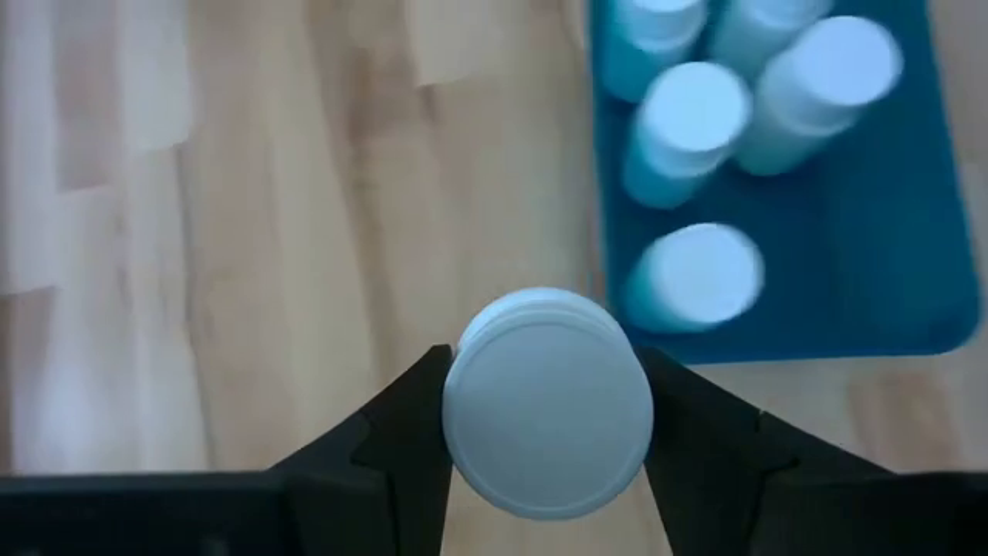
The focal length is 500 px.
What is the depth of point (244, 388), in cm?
26.8
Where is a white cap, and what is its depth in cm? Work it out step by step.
Position in the image: (547, 394)
Endpoints: (548, 295), (548, 518)
Apparent size = 518 - 295 = 223 px
Real size ≈ 4.1 cm
Distance = focal length × real size / apparent size = 500 × 4.1 / 223 = 9.2 cm
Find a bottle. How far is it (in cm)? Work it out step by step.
Position in the image: (831, 76)
Endpoints: (777, 56), (842, 132)
Apparent size = √((842 - 777)² + (132 - 56)²) = 100 px
Real size ≈ 4.0 cm
Distance = focal length × real size / apparent size = 500 × 4.0 / 100 = 20.0 cm
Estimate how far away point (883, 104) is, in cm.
21.8
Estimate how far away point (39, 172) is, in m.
0.295
